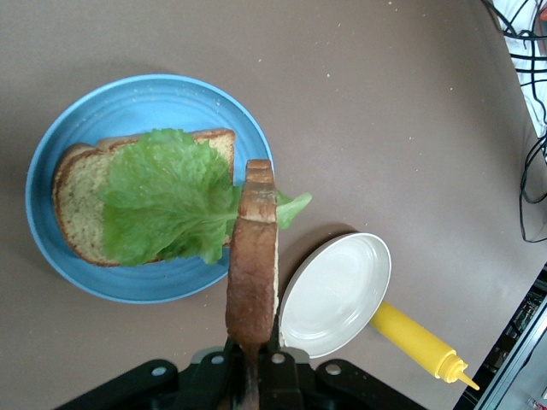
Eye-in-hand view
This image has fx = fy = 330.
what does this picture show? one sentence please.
it shows a gripper holding a slice of bread beside a lettuce-topped piece of bread on a blue plate, as if a sandwich is being put together.

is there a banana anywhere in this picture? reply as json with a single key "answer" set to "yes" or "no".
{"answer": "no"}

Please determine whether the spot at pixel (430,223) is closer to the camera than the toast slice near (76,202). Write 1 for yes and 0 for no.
0

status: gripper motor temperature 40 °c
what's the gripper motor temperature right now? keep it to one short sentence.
the gripper motor is at 40 °c.

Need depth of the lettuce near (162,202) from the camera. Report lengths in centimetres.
22.0 centimeters

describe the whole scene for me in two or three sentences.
a black gripper is holding a slice of bread on edge next to a blue plate that has bread topped with green lettuce. a white round dish and a yellow squeeze bottle sit to the right on a plain greyish-brown surface. some black cables are bunched up in the top right corner.

